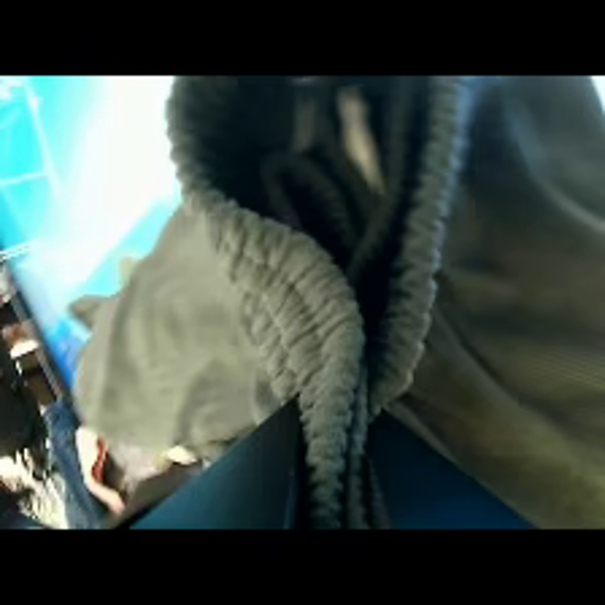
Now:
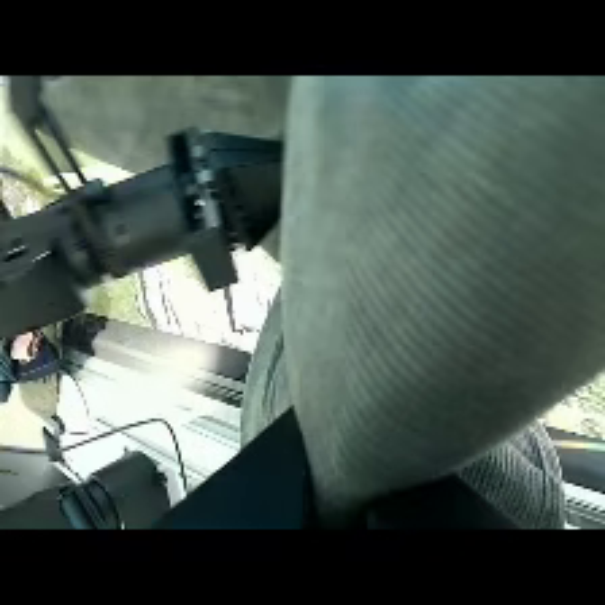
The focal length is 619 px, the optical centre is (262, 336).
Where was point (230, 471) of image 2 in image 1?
on the gripper
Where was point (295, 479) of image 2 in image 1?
on the gripper
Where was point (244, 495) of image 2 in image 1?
on the gripper
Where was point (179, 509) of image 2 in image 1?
on the gripper
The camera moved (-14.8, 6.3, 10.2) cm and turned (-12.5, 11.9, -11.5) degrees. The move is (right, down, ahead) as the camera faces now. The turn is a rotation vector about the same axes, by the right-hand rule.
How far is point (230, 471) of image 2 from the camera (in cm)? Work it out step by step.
Match in image 1: it moves with the camera, so can't triangulate
Depth by eye ≈ 11.9 cm
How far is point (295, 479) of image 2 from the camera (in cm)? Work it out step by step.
Match in image 1: it moves with the camera, so can't triangulate
Depth by eye ≈ 11.6 cm
